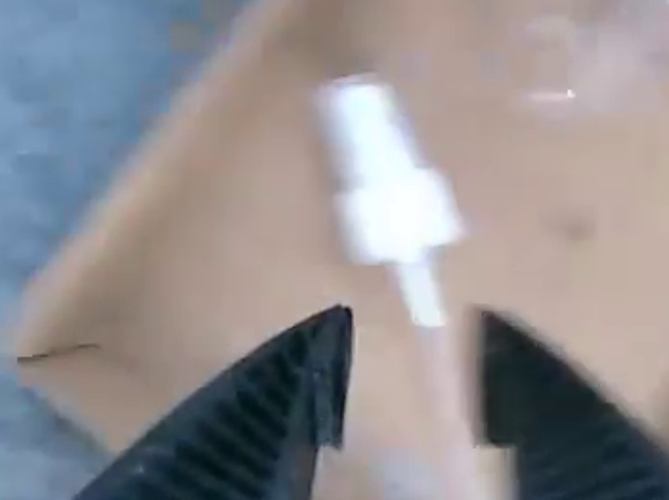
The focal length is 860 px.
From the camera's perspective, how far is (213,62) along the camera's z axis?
8.11 inches

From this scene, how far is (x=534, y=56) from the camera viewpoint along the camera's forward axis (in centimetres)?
20.2

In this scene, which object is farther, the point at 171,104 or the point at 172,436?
the point at 171,104

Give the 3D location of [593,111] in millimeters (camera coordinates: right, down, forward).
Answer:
(63, -34, 202)

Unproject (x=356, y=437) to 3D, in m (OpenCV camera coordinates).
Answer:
(0.005, 0.044, 0.208)

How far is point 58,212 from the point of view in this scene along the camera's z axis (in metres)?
0.208

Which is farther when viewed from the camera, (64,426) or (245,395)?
(64,426)

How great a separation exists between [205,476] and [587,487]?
1.60 inches

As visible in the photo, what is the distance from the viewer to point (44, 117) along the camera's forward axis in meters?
0.207

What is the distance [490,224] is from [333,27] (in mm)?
60

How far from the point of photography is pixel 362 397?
20.7 cm

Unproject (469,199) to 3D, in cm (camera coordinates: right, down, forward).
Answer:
(3.2, -1.2, 20.5)

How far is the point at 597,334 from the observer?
205 millimetres

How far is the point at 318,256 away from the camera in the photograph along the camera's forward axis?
0.206m

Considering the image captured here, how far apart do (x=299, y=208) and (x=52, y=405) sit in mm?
71

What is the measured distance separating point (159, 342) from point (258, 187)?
4.2cm

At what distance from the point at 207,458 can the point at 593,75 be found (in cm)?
14.4

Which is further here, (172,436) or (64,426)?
(64,426)

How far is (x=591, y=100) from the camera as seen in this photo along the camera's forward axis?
202 millimetres

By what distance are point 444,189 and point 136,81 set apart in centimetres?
7.7

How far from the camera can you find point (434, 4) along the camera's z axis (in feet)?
0.666
